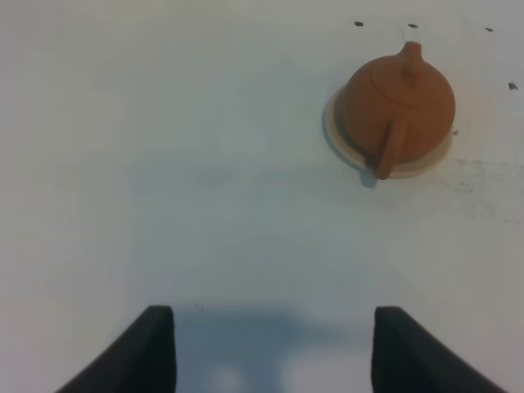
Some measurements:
Query: Grasp planning: width of the brown teapot? In inches, please.
Result: My estimate is 3.3 inches.
Query: What's the camera depth reading for the brown teapot? In inches, please.
Result: Approximately 14.3 inches.
